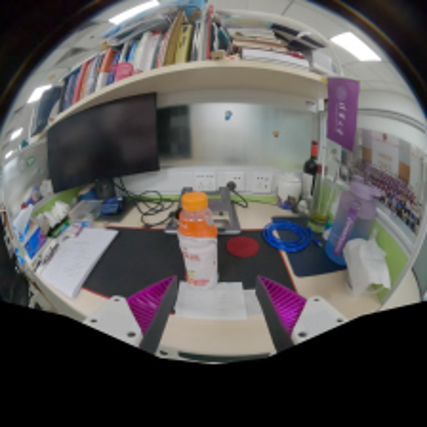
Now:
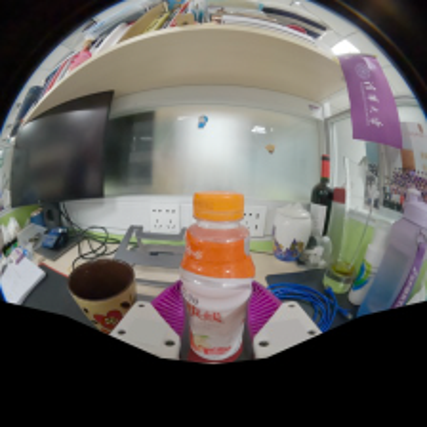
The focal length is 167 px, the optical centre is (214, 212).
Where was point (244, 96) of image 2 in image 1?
[257, 96]
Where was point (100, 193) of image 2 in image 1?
[155, 167]
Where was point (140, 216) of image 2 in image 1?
[187, 181]
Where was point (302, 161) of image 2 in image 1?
[298, 142]
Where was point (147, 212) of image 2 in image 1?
[192, 178]
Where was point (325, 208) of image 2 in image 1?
[311, 177]
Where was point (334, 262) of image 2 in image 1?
[314, 211]
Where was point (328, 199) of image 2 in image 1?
[314, 171]
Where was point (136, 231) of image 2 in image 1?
[187, 191]
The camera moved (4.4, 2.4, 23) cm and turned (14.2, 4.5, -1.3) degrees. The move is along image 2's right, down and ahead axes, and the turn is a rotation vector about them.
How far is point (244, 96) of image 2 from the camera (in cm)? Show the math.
Match in image 1: (257, 96)
Lens distortion: too large to triangulate
Estimated depth ~ 37.6 cm
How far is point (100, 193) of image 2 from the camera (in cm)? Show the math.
Match in image 1: (155, 167)
Lens distortion: too large to triangulate
Estimated depth ~ 37.7 cm
